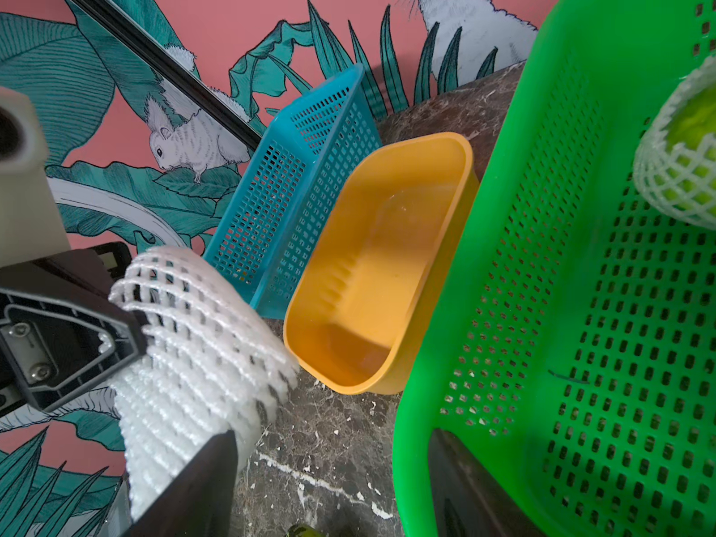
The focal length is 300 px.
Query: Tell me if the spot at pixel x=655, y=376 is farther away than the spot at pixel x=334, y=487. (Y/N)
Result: N
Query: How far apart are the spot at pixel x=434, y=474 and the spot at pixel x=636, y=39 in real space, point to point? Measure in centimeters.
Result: 30.2 cm
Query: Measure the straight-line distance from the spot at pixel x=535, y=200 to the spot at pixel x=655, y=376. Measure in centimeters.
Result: 11.4 cm
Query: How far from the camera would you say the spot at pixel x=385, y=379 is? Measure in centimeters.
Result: 23.4 cm
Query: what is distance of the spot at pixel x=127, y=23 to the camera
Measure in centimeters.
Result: 55.2 cm
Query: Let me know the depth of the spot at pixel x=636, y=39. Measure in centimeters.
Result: 23.5 cm
